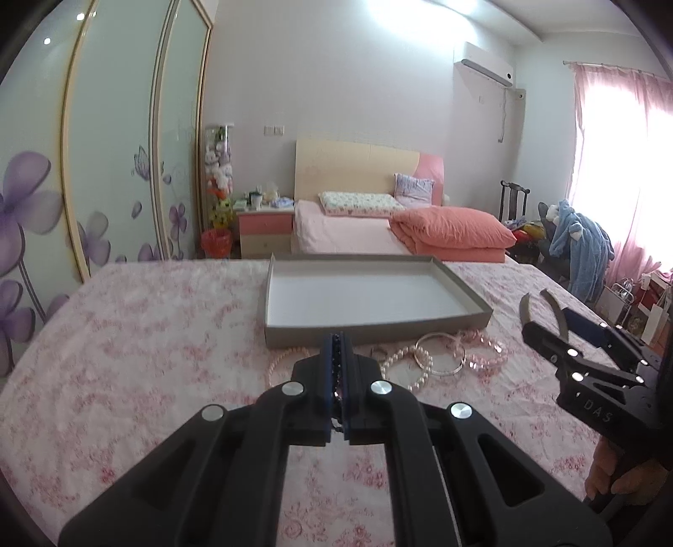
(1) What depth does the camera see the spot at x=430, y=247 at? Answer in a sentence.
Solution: The spot at x=430, y=247 sits 133 cm from the camera.
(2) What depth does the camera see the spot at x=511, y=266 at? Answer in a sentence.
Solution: The spot at x=511, y=266 sits 60 cm from the camera.
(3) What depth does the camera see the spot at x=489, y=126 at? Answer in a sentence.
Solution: The spot at x=489, y=126 sits 227 cm from the camera.
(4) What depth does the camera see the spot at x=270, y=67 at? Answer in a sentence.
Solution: The spot at x=270, y=67 sits 168 cm from the camera.
